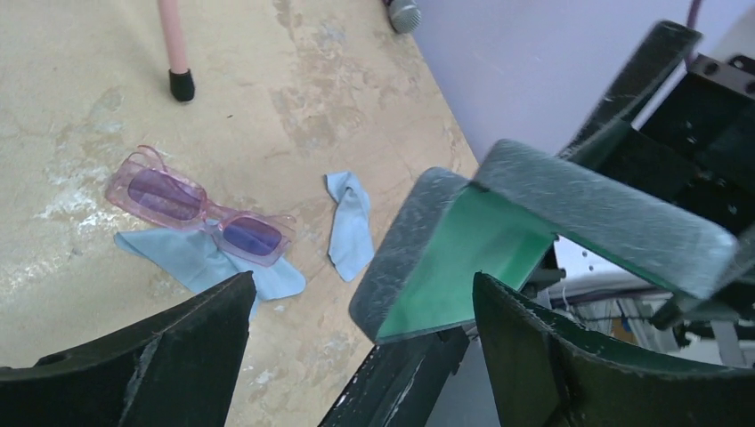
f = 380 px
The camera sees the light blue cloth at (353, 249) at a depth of 44cm.
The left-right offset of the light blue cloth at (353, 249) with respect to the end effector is 3cm to the left.
